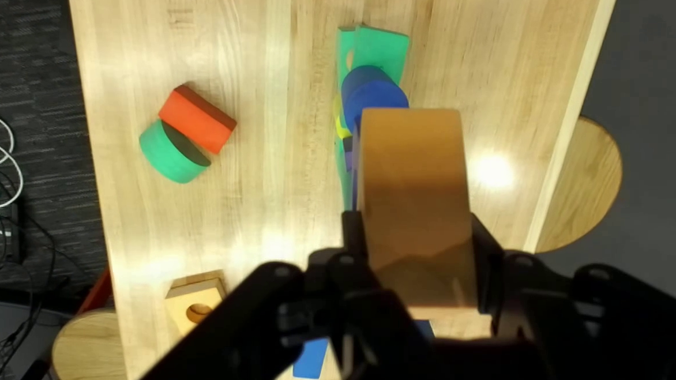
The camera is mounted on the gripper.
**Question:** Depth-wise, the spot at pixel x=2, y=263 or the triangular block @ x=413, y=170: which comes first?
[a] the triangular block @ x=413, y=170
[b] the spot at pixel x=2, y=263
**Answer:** a

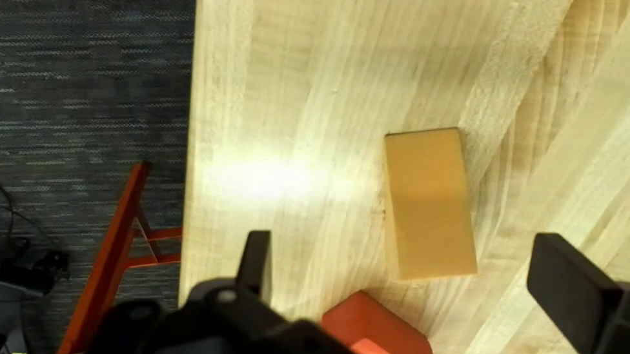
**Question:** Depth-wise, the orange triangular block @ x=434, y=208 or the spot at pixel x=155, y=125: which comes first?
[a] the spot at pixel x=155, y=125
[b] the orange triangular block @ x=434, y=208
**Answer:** b

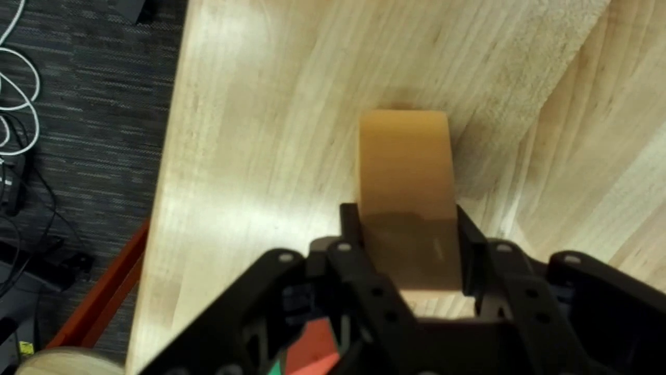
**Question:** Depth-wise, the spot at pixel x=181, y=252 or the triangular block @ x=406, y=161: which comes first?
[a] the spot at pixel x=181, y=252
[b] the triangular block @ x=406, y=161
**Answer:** b

